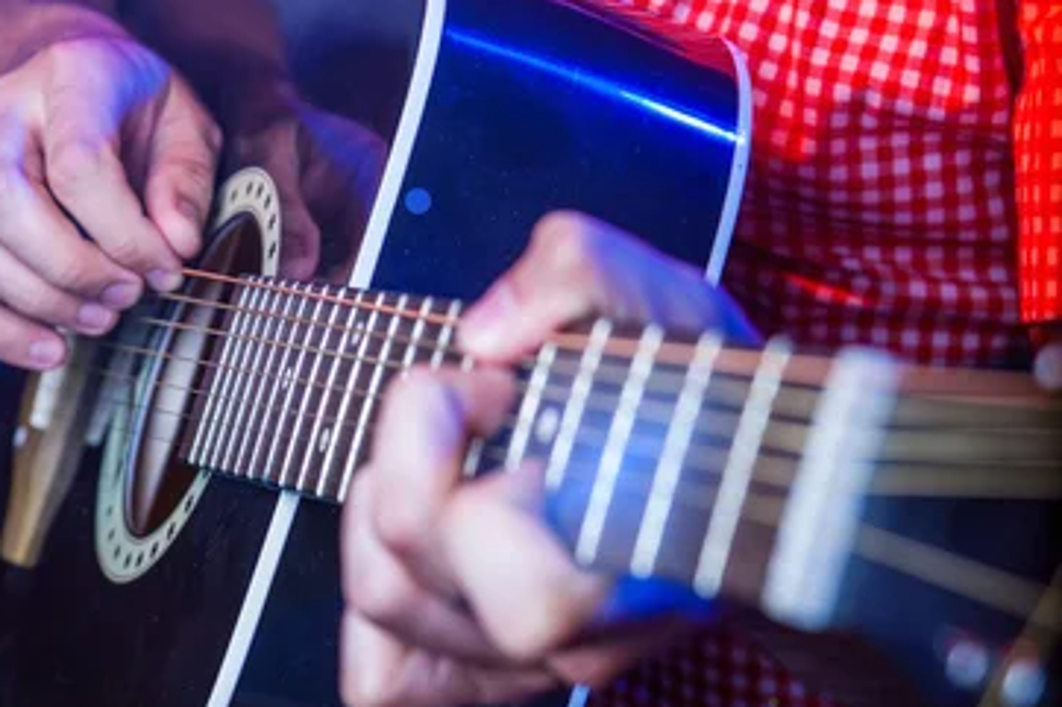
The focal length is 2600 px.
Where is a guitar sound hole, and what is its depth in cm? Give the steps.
Position in the image: (186, 376)
Edge pixels: (136, 535), (239, 215)
Apparent size = sqrt((239 - 136)^2 + (535 - 215)^2) = 336 px
Real size ≈ 8.8 cm
Distance = focal length * real size / apparent size = 2600 * 8.8 / 336 = 68.1 cm
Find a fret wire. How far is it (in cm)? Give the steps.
Position in the image: (740, 467)
Edge pixels: (702, 596), (781, 338)
Apparent size = sqrt((781 - 702)^2 + (596 - 338)^2) = 270 px
Real size ≈ 4.9 cm
Distance = focal length * real size / apparent size = 2600 * 4.9 / 270 = 47.2 cm
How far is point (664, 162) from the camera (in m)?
0.604
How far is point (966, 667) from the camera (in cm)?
45.0
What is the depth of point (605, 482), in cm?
49.4
